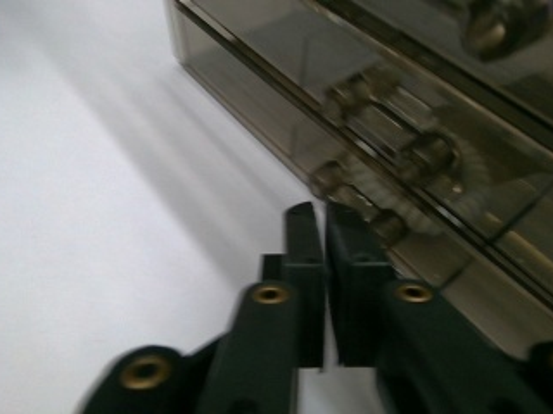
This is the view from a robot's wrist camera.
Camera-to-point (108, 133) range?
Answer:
6.3 inches
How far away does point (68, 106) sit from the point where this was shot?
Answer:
6.6 inches
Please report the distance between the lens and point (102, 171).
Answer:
5.9 inches
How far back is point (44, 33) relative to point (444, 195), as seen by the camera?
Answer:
4.1 inches
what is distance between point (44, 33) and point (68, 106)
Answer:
2.4 inches
